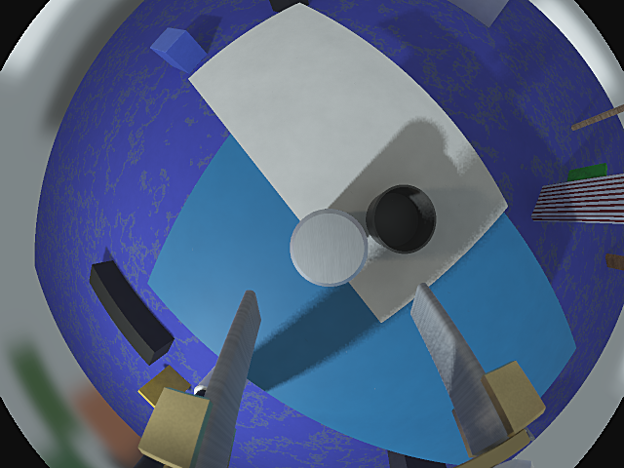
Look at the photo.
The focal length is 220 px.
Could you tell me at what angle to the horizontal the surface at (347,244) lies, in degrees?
0°

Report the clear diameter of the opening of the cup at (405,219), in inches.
2.9 inches

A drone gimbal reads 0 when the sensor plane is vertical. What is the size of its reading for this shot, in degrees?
82°

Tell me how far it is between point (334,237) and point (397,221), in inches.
5.8 inches

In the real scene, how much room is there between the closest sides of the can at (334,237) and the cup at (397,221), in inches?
0.6 inches

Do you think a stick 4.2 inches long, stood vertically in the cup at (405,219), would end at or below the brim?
no

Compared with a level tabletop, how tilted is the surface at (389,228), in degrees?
0°

